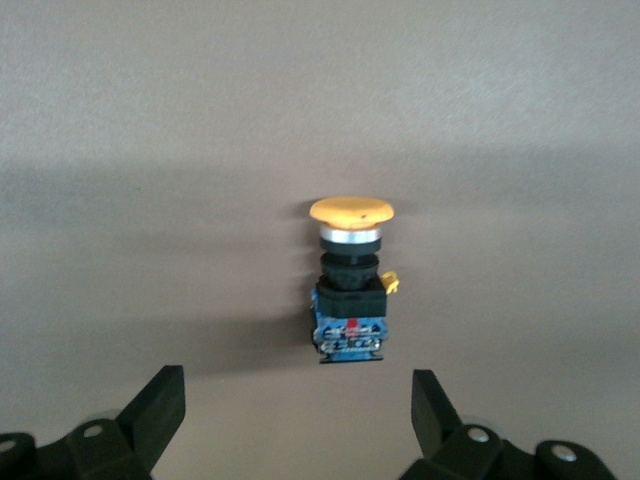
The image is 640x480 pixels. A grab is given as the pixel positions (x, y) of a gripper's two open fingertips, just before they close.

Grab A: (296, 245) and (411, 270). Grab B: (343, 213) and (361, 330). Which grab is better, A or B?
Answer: A

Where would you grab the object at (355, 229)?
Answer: [[289, 276], [414, 272]]

